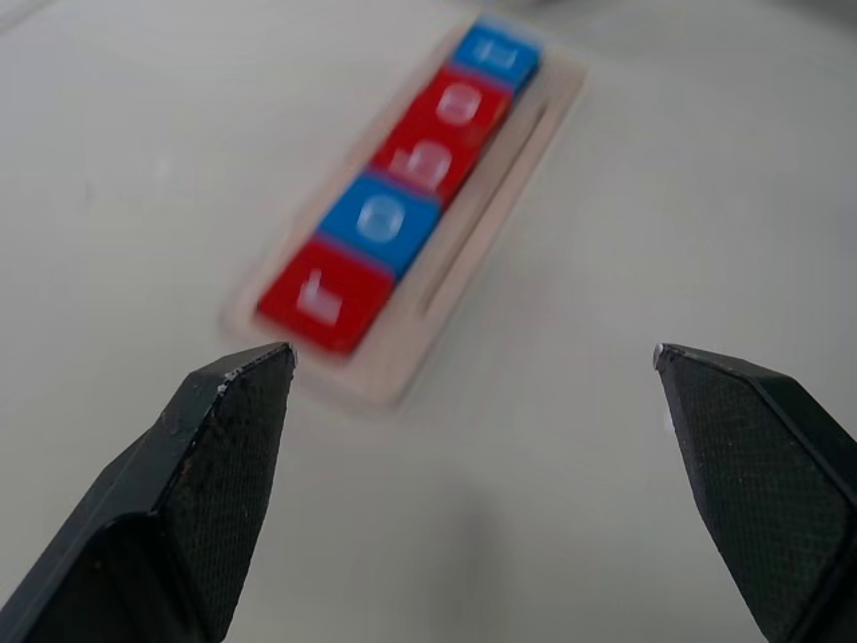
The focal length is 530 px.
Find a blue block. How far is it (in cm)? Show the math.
Position in the image: (384, 221)
Edges: (344, 194), (423, 243)
Size in the image = sqrt((423 - 344)^2 + (243 - 194)^2) = 93 px
Actual size: about 3.1 cm
Distance from the camera = focal length * actual size / size in the image = 530 * 3.1 / 93 = 17.7 cm
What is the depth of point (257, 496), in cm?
8.0
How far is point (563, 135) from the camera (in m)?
0.209
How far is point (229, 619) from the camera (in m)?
0.070
